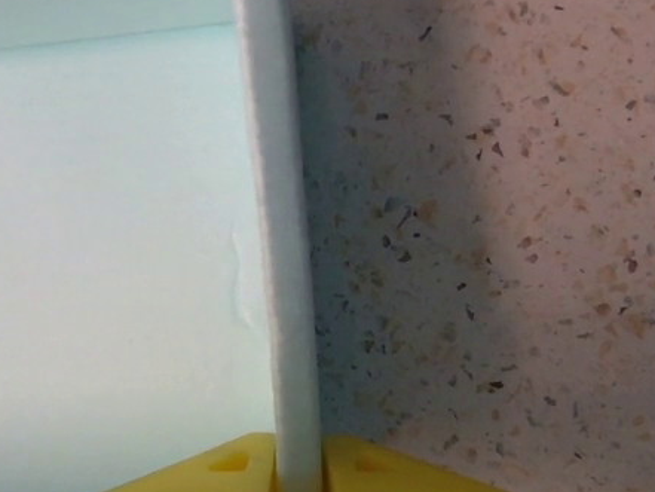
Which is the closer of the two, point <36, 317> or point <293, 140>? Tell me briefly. Comparing point <36, 317> and point <293, 140>, the smaller distance from the camera belongs to point <293, 140>.
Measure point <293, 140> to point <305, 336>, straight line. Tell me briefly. The distance from point <293, 140> to point <305, 336> is 2.4cm.
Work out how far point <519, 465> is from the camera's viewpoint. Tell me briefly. Looking through the camera, point <519, 465> is about 11.6cm away.
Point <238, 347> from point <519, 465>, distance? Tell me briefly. Taking depth into account, point <238, 347> and point <519, 465> are 6.0cm apart.
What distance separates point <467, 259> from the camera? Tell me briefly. The z-distance from the camera to point <467, 259> is 11.4cm.
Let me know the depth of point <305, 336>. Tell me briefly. Measured from the camera, point <305, 336> is 7.3cm away.
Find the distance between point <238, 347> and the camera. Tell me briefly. Point <238, 347> has a depth from the camera of 11.8cm.
